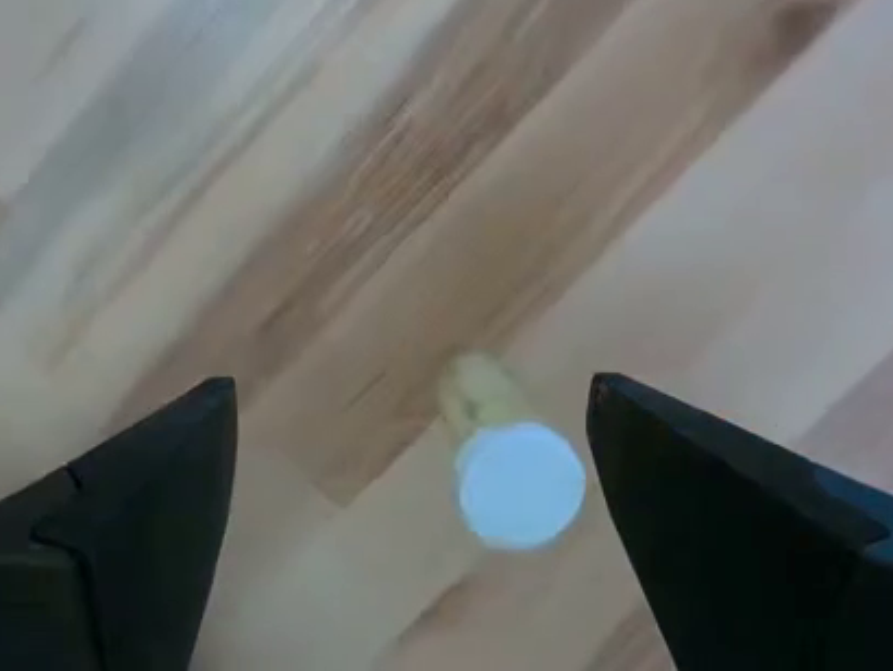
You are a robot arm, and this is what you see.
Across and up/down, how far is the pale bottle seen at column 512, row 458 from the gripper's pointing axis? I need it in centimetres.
right 2.4 centimeters and down 2.9 centimeters
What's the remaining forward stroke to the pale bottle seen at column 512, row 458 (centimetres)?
3.0 centimeters
